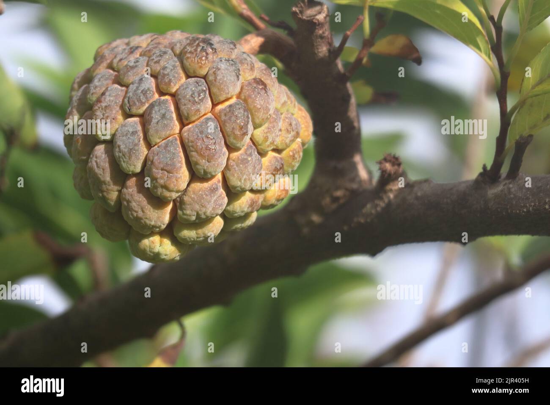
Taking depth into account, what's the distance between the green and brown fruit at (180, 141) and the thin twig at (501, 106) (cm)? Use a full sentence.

The green and brown fruit at (180, 141) and the thin twig at (501, 106) sit about 10.8 cm from each other.

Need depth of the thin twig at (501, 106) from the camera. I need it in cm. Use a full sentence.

Looking through the camera, the thin twig at (501, 106) is about 29.2 cm away.

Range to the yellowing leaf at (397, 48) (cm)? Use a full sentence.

From the lens, the yellowing leaf at (397, 48) is about 31.8 cm away.

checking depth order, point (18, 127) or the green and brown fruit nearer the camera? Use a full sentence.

Measured from the camera, the closer of point (18, 127) and the green and brown fruit is the green and brown fruit.

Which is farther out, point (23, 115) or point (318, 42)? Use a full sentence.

Between point (23, 115) and point (318, 42), the one lying at greater depth is point (23, 115).

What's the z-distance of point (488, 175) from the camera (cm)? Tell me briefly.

In camera coordinates, point (488, 175) has a depth of 29.2 cm.

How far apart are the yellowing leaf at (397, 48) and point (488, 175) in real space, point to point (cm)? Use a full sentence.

In the real scene, the yellowing leaf at (397, 48) and point (488, 175) are separated by 6.0 cm, point to point.

